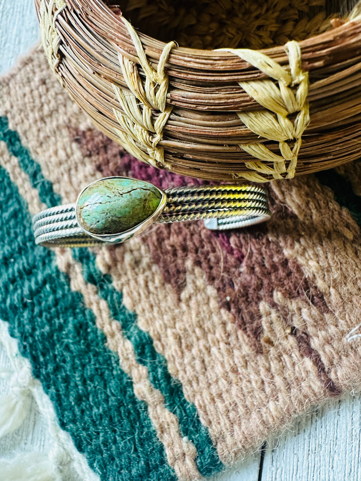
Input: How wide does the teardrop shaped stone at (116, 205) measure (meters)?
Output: My estimate is 0.014m.
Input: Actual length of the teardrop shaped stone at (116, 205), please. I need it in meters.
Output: Best guess, 0.022m.
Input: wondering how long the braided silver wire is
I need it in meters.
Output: Somewhere around 0.064m.
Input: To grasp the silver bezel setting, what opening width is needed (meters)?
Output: Something like 0.017m.
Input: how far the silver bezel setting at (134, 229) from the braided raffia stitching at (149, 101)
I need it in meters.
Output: Approximately 0.035m.
